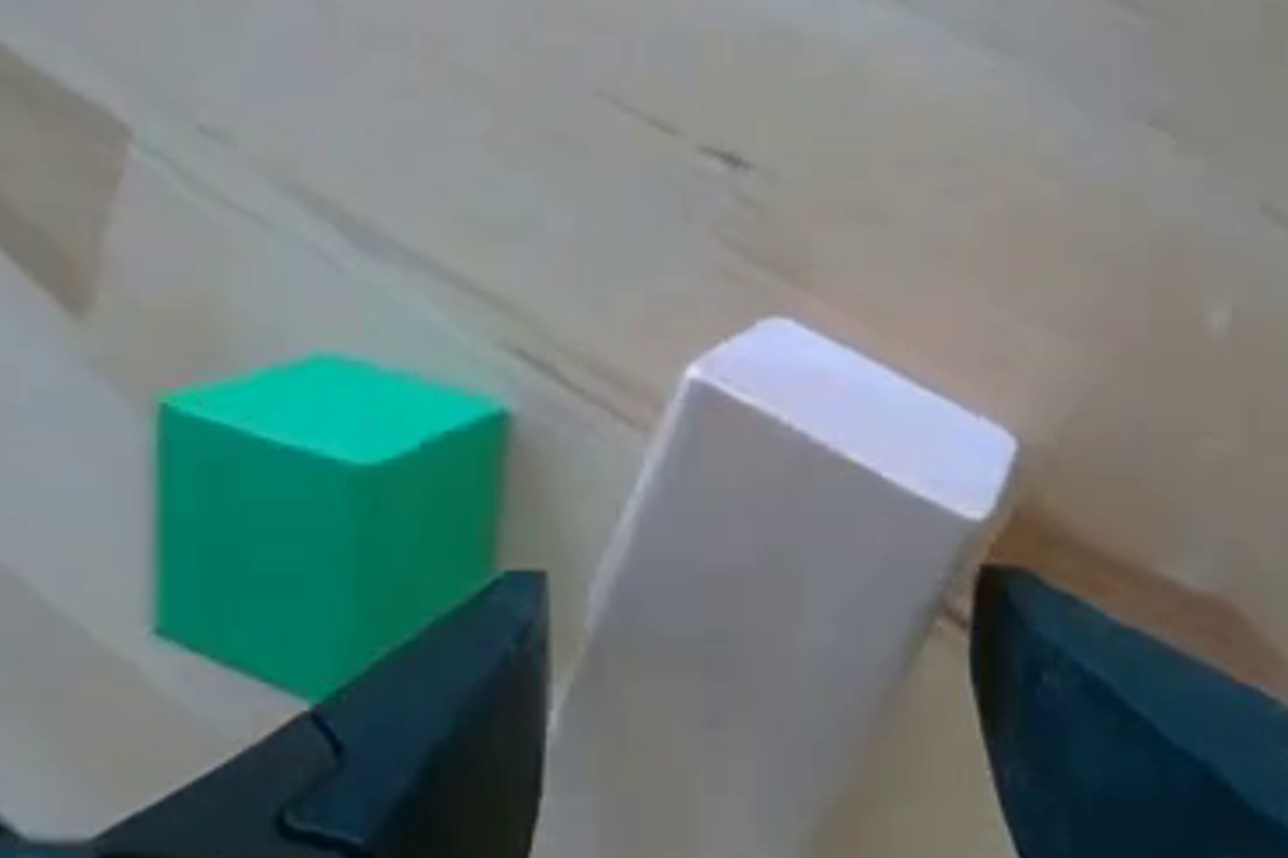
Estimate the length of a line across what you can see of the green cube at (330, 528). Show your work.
Real size ≈ 3.9 cm
Opposite edges: (159, 528), (495, 528)
Size in the image = 495 − 159 = 336 px
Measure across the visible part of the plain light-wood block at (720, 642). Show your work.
Real size ≈ 2.9 cm
Opposite edges: (600, 577), (874, 726)
Size in the image = √((874 − 600)² + (726 − 577)²) = 312 px
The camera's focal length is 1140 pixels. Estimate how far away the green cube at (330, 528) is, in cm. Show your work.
Depth = focal length × real size ÷ size in the image = 1140 × 3.9 ÷ 336 = 13.2 cm
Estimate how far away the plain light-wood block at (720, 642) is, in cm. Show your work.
Depth = focal length × real size ÷ size in the image = 1140 × 2.9 ÷ 312 = 10.6 cm
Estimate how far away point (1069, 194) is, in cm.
11.2
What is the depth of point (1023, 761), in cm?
9.2
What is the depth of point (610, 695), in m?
0.113
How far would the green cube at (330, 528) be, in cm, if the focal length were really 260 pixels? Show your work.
Depth = focal length × real size ÷ size in the image = 260 × 3.9 ÷ 336 = 3.0 cm
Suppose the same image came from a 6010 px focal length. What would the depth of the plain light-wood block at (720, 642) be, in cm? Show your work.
Depth = focal length × real size ÷ size in the image = 6010 × 2.9 ÷ 312 = 55.9 cm
